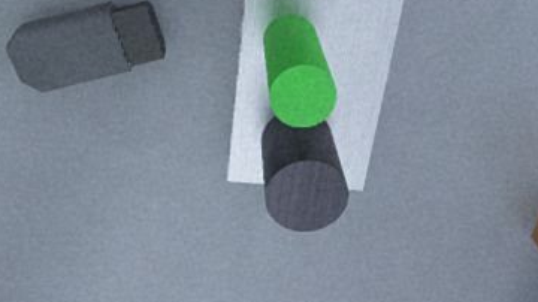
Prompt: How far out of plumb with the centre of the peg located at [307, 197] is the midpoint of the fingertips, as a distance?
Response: 1.7 inches.

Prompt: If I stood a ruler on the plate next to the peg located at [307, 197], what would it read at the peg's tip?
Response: 1.5 inches.

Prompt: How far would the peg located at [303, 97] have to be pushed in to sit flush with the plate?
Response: 1.9 inches.

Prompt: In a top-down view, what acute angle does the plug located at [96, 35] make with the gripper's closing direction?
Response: 12 deg.

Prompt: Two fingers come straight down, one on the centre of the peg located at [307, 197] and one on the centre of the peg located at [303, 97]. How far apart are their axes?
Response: 1.6 inches.

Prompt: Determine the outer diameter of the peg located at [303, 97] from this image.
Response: 0.8 inches.

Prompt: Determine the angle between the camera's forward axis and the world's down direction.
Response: 29 deg.

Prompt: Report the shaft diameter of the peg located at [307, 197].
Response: 1.1 inches.

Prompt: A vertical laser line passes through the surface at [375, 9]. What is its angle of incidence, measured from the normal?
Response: 0 deg.

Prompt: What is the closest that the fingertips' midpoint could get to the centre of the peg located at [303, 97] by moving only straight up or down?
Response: 0.7 inches.

